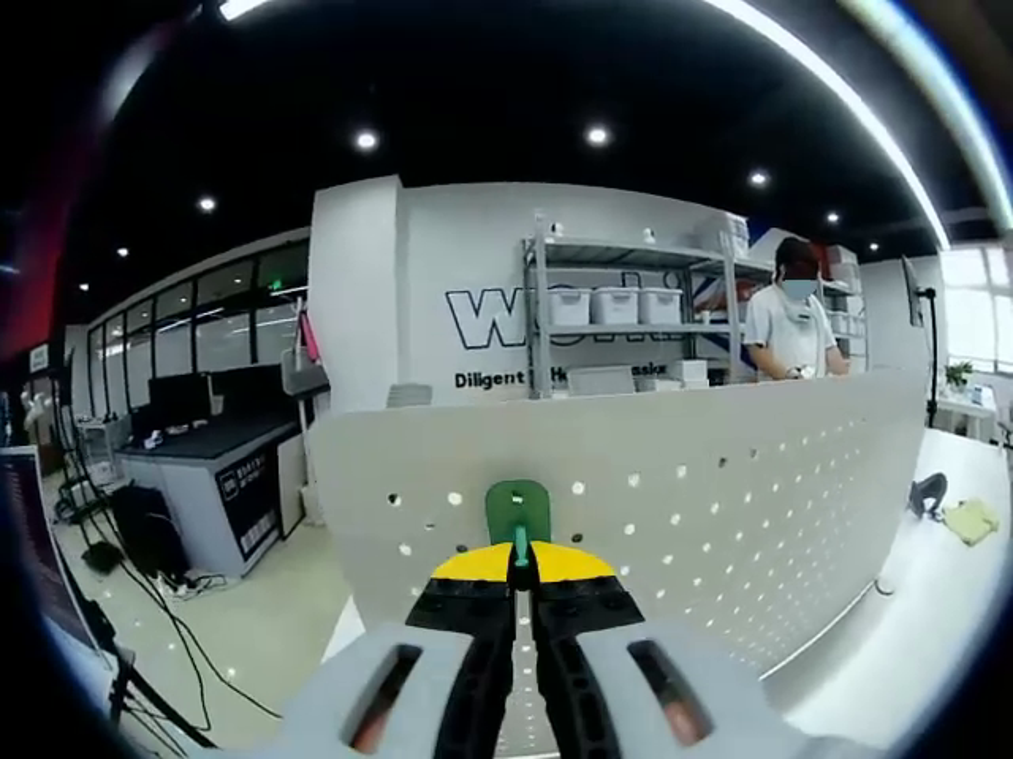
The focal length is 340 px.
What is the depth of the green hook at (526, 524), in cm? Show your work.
True size ~ 2.3 cm
Edges: (489, 524), (550, 524)
Size in pixels = 550 - 489 = 61 px
Distance from the camera = focal length * true size / size in pixels = 340 * 2.3 / 61 = 12.8 cm
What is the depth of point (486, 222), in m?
2.442
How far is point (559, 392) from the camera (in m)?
2.333
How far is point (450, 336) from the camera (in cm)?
249.1
